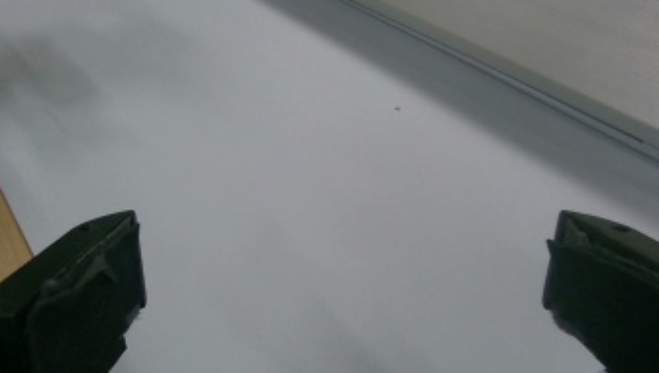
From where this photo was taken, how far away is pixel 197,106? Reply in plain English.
Approximately 262 millimetres.
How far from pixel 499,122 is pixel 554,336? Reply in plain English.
Just about 121 millimetres.
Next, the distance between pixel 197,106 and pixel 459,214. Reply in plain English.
Close to 167 millimetres.
